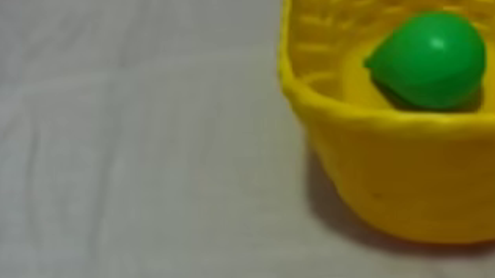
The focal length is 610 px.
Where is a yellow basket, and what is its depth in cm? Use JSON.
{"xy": [465, 189], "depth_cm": 27.1}
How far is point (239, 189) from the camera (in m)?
0.35
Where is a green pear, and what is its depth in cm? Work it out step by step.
Pixel: (429, 57)
Edge pixels: (399, 98), (472, 25)
Apparent size = √((472 - 399)² + (98 - 25)²) = 103 px
Real size ≈ 6.6 cm
Distance = focal length · real size / apparent size = 610 · 6.6 / 103 = 39.1 cm
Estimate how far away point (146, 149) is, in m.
0.38
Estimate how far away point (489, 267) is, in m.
0.31
